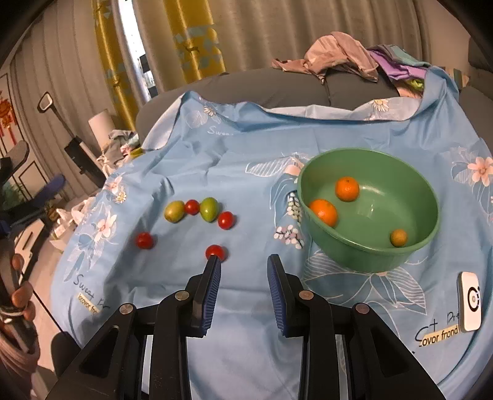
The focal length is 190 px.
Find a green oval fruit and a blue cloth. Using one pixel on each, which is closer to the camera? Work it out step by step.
Green oval fruit: pixel (209, 207), depth ≈ 31.4 cm
Blue cloth: pixel (242, 154), depth ≈ 45.7 cm
Depths: 31.4 < 45.7
Closer: green oval fruit
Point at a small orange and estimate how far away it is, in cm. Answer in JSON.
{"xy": [324, 209], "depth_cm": 24.3}
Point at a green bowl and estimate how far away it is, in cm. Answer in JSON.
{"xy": [396, 198], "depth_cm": 24.3}
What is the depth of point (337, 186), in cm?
28.7
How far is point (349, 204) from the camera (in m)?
0.28
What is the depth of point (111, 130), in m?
0.94
